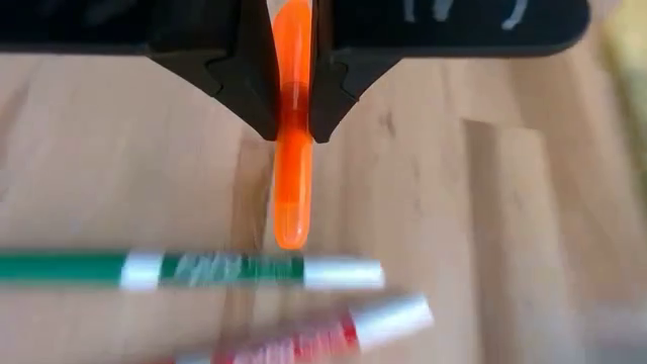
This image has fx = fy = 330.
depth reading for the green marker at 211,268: 11.0 cm.
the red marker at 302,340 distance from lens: 10.8 cm.
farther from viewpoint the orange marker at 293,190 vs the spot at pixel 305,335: The spot at pixel 305,335.
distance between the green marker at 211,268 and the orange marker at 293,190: 4.6 cm.
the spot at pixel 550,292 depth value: 13.5 cm.
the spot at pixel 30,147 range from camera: 12.2 cm.
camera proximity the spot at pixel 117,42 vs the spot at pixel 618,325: The spot at pixel 117,42.
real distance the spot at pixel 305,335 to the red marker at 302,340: 0.2 cm.
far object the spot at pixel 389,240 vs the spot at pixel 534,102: The spot at pixel 534,102.
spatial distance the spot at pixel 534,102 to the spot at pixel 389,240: 11.2 cm.
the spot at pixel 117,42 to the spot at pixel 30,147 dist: 12.4 cm.
